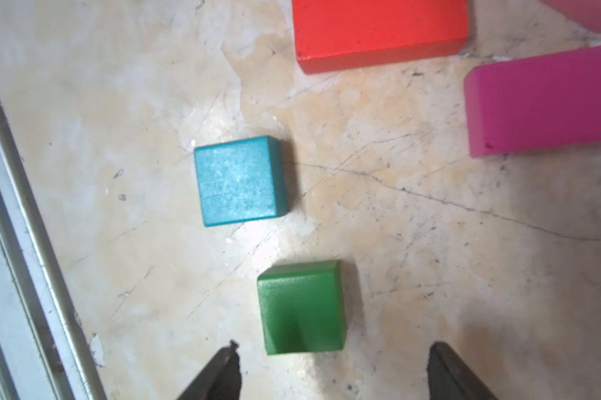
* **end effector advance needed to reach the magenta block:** 4.3cm.
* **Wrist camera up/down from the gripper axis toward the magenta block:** Up.
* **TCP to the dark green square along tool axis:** 2.4cm.
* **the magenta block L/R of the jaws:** Right.
